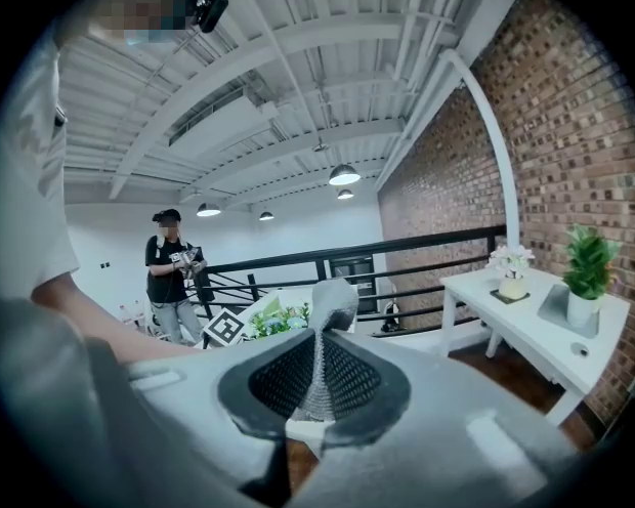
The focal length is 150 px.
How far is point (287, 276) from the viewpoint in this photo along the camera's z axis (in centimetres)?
577.1

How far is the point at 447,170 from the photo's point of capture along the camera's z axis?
53.35 inches

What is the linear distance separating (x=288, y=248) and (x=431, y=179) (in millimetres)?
5261

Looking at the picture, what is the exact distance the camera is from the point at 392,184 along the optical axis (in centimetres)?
353.1

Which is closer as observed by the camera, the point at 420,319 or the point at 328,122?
the point at 328,122

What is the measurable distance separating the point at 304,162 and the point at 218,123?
2526mm

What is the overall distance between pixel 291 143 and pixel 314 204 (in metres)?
3.265

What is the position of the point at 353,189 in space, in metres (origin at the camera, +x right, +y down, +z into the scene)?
(1.345, -2.382, 5.392)

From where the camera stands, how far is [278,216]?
595.5 cm

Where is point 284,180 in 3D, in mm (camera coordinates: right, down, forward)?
(-1021, -2230, 4391)

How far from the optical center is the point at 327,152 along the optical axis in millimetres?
3157

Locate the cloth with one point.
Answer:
(333, 302)

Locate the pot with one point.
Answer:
(583, 311)

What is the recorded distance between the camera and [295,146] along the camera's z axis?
7.958 ft

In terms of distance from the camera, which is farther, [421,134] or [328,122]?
[328,122]

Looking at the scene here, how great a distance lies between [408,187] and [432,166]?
3.409ft

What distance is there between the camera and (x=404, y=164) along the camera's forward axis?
8.442ft

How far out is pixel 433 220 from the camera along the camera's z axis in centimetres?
192.8

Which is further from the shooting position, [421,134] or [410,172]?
[410,172]
